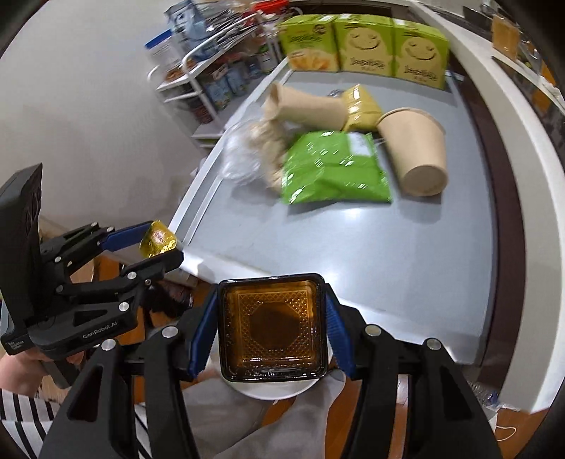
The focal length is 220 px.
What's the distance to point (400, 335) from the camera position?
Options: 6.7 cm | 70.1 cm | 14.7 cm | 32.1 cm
14.7 cm

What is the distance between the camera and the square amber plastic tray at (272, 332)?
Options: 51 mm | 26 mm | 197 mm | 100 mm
100 mm

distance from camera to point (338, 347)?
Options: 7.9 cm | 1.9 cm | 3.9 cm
7.9 cm

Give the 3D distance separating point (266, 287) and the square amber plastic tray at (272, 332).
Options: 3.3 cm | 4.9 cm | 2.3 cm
2.3 cm

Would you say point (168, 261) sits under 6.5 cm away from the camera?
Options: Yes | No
No

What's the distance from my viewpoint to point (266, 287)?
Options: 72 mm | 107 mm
107 mm

